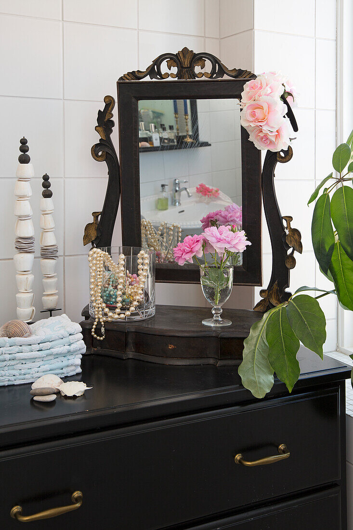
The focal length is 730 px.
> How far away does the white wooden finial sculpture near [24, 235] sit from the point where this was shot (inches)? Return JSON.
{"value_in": 62.1}
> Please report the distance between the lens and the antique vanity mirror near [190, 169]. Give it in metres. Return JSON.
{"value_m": 1.632}
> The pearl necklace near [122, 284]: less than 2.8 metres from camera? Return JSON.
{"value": true}
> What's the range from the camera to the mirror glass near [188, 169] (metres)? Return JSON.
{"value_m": 1.632}
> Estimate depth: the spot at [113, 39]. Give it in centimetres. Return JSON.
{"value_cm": 173.1}
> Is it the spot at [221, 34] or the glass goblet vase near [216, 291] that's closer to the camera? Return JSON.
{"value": "glass goblet vase near [216, 291]"}
